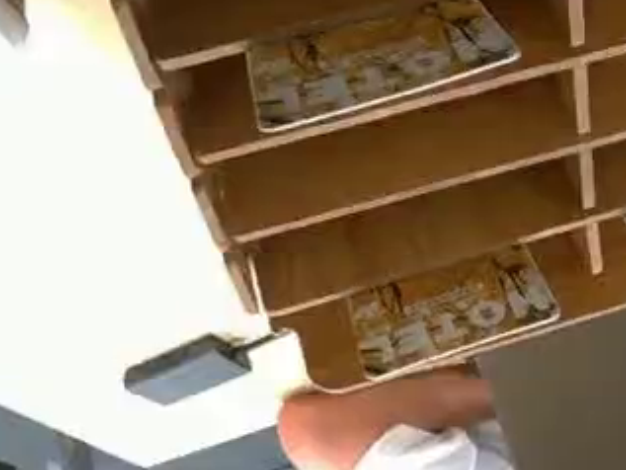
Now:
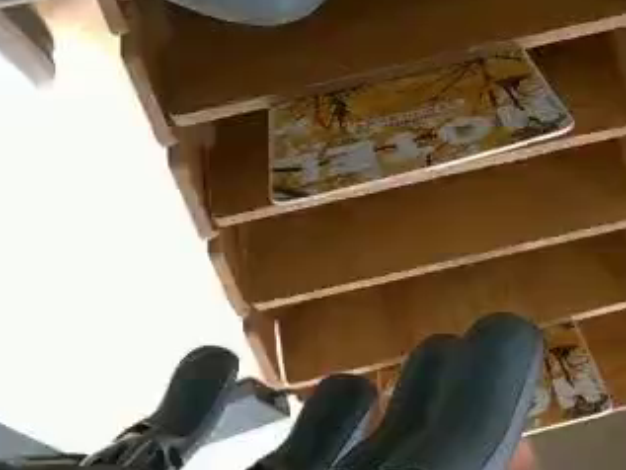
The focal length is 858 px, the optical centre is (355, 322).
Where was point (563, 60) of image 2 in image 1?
[507, 4]
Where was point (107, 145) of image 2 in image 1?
[74, 104]
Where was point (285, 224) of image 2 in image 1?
[262, 161]
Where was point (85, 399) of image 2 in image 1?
[51, 363]
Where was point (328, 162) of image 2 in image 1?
[306, 94]
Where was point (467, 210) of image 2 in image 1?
[424, 144]
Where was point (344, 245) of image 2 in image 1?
[314, 180]
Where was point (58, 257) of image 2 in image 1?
[25, 218]
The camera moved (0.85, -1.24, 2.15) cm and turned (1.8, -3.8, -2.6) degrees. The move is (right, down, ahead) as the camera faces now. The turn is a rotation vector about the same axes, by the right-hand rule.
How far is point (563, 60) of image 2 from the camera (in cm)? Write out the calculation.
Same point in image 1: (507, 4)
Lens distortion: small
Corrected for the turn = (507, 4) rotated by (-1.8, 3.8, 2.6) degrees = (578, 38)
Disparity in y = 38 − 60 = -22 px
Pixels from centre = 38 − 322 = -284 px
Depth = (focal length × move down − pixels from centre × move ahead) / disparity = (858 × (-1.24) − (-284) × 2.15) / (-22) = (-1063.92 − (-610.6)) / (-22) = -453.32 / (-22) = 20.6 cm
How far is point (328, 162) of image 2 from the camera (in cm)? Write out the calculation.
Same point in image 1: (306, 94)
Lens distortion: small
Corrected for the turn = (306, 94) rotated by (-1.8, 3.8, 2.6) degrees = (373, 122)
Disparity in x = 373 − 328 = 45 px
Pixels from centre = 373 − 355 = 18 px
Depth = (focal length × move right − pixels from centre × move ahead) / disparity = (858 × 0.85 − 18 × 2.15) / 45 = (729.3 − 38.7) / 45 = 690.6 / 45 = 15.3 cm
